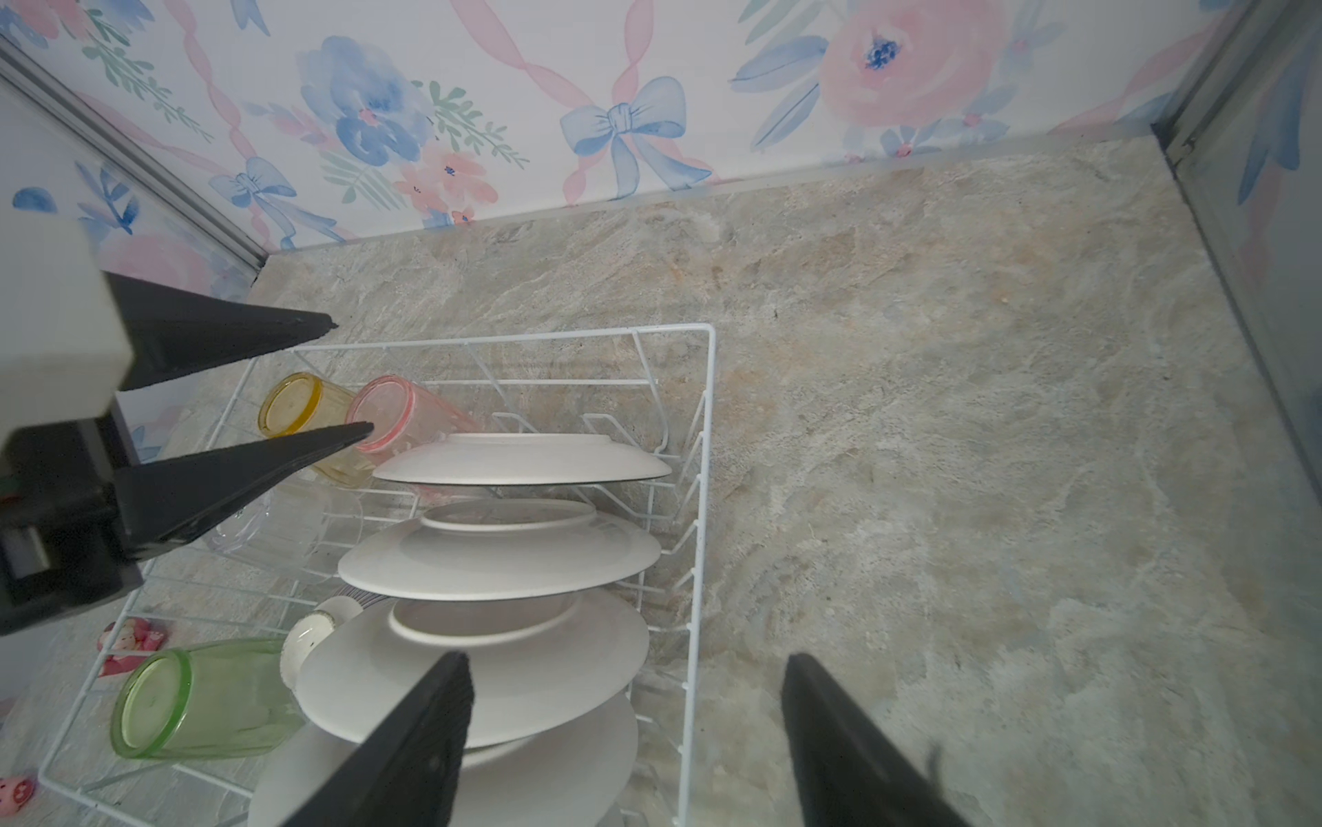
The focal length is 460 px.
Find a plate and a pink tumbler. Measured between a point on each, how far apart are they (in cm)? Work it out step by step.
Plate: pixel (544, 676), depth ≈ 22.4 cm
Pink tumbler: pixel (410, 415), depth ≈ 36.5 cm
Gap across the image ≈ 17.5 cm
Depth gap = 36.5 − 22.4 = 14.1 cm
Total distance = √(gap across the image² + depth gap²) = √(17.5² + 14.1²) = 22.5 cm
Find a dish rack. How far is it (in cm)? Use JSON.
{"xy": [649, 377], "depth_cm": 43.6}
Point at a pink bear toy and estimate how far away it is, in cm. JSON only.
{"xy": [140, 639], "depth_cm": 47.2}
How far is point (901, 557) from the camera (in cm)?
31.7
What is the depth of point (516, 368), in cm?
49.9
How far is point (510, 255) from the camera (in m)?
0.580
